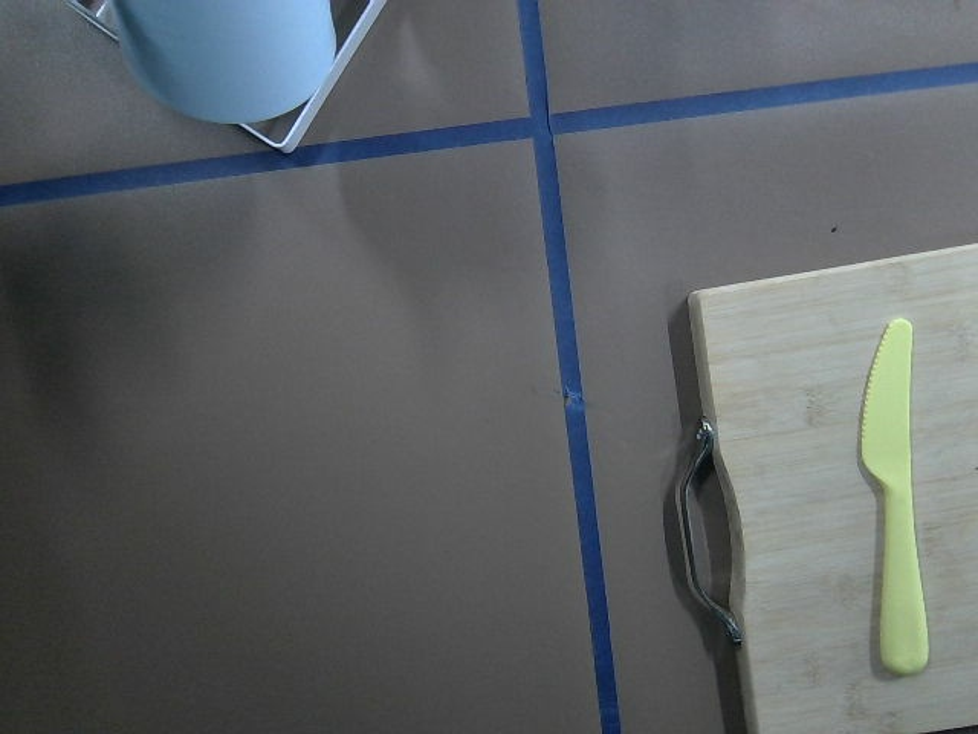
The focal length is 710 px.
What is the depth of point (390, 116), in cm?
34.3
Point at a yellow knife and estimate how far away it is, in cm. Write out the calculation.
Position in the image: (884, 444)
Opposite edges: (883, 333), (901, 673)
Size in the image = sqrt((901 - 883)^2 + (673 - 333)^2) = 340 px
Physical size ≈ 16.3 cm
Depth = focal length * physical size / size in the image = 710 * 16.3 / 340 = 34.0 cm
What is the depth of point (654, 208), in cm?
34.6
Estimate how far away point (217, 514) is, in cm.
35.4
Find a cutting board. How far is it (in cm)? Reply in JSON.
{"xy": [786, 344], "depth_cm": 33.5}
